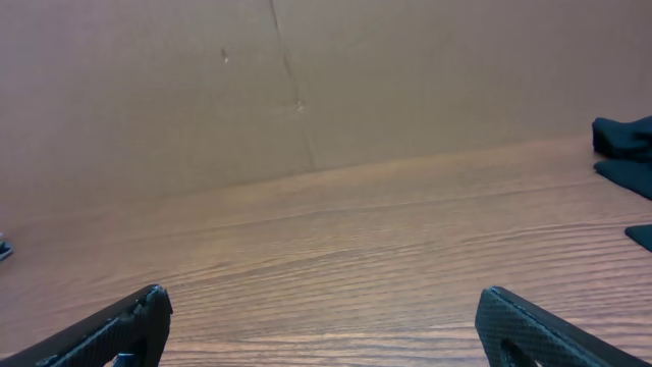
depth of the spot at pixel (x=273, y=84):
57 centimeters
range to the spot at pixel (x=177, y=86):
59 centimeters
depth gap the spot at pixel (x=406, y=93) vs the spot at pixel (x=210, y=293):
17 centimeters
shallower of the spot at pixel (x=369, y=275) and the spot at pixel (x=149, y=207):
the spot at pixel (x=369, y=275)
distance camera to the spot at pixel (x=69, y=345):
6 centimeters
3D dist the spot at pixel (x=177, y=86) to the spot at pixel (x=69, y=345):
60 centimeters
